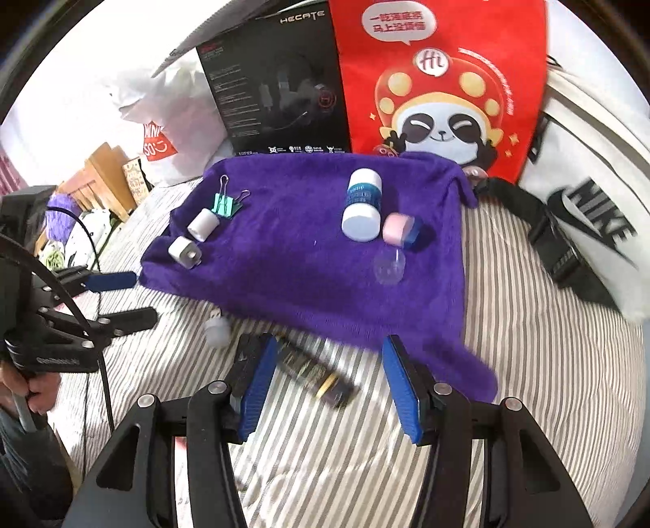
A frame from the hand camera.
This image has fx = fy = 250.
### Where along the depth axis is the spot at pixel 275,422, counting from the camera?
approximately 16.5 centimetres

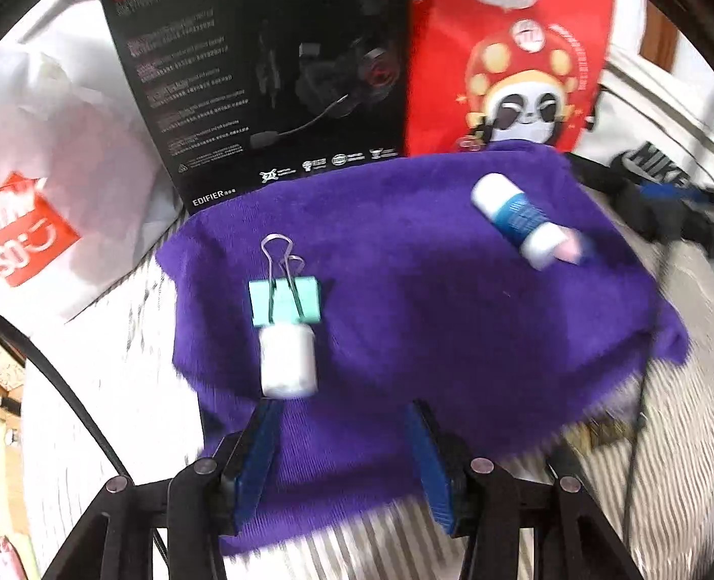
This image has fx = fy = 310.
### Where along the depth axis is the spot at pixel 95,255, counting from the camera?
approximately 17.4 centimetres

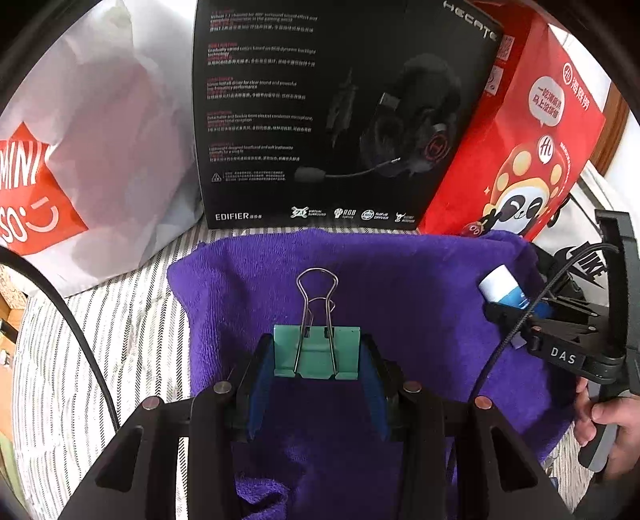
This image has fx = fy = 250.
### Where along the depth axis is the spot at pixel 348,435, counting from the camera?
approximately 12.1 centimetres

